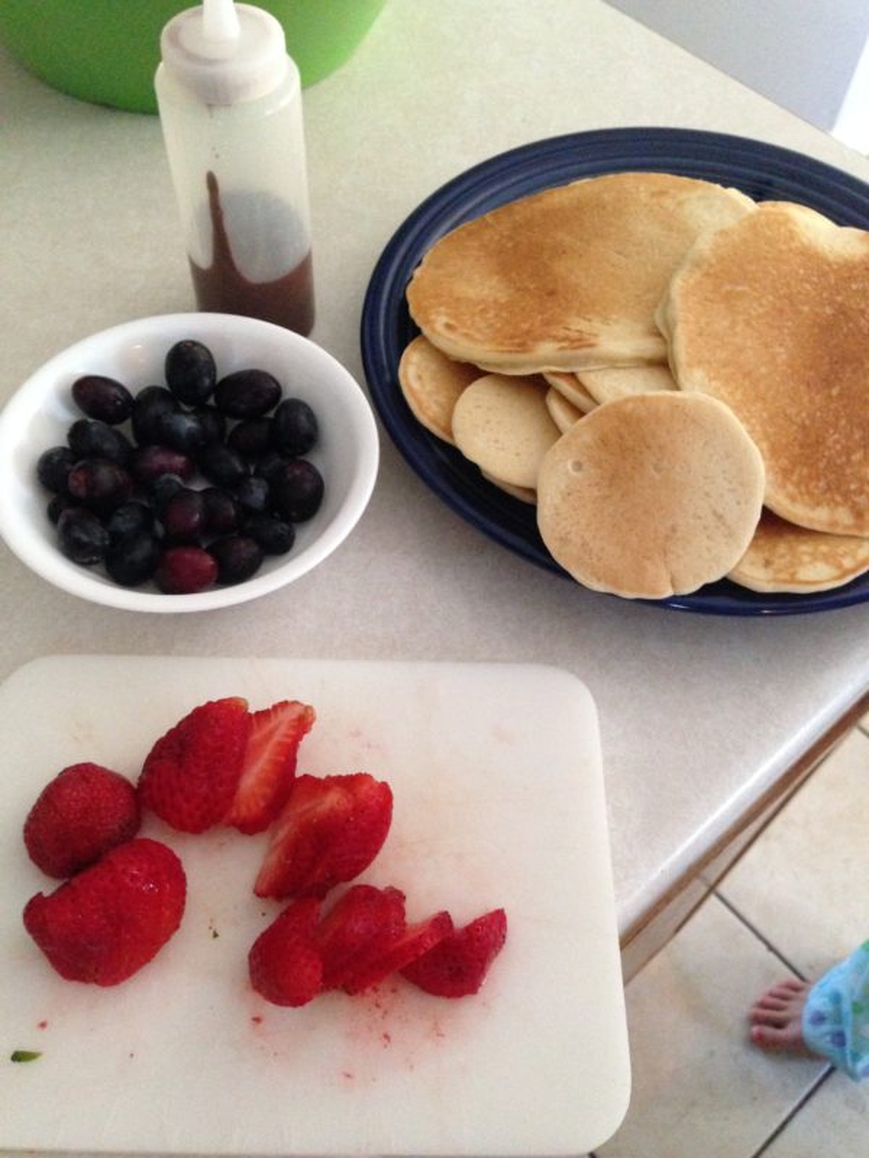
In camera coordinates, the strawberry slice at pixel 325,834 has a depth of 0.433 m.
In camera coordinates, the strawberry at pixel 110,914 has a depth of 0.417 m.
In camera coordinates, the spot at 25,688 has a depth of 0.471 m.
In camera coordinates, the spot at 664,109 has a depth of 0.646 m.
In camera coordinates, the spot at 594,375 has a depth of 0.495 m.
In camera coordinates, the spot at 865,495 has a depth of 0.483 m.
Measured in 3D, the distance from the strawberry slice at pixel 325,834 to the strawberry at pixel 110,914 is 0.060 m.
